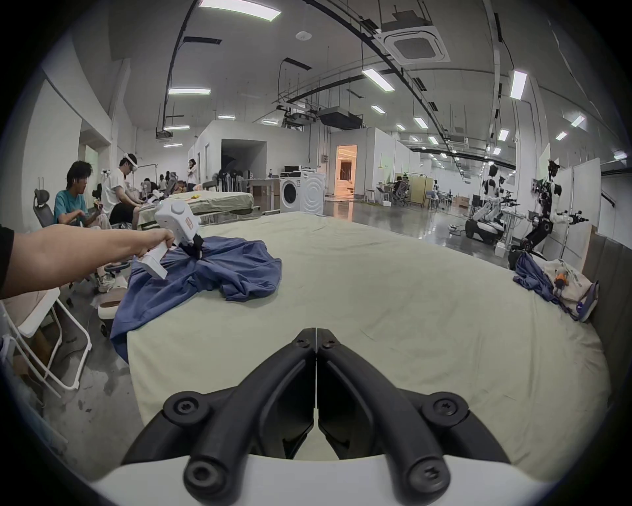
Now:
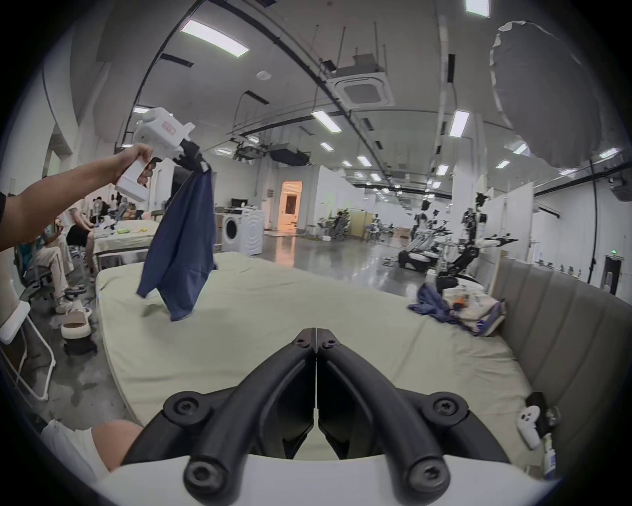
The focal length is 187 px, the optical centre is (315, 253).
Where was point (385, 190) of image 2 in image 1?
[443, 155]
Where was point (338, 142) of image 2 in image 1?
[390, 103]
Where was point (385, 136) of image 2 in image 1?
[440, 97]
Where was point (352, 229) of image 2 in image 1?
[412, 195]
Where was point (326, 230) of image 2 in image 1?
[385, 194]
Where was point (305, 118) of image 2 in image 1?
[355, 77]
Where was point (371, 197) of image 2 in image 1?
[427, 163]
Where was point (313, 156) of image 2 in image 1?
[365, 119]
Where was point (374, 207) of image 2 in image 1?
[431, 173]
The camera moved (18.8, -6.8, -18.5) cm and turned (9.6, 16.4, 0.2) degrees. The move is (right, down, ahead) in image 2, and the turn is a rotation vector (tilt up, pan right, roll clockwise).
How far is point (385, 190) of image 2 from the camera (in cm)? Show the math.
Same point in image 1: (443, 155)
Lens distortion: too large to triangulate
Depth by eye ≈ 711.5 cm
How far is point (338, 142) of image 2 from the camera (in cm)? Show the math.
Same point in image 1: (390, 103)
Lens distortion: too large to triangulate
Depth by eye ≈ 686.1 cm
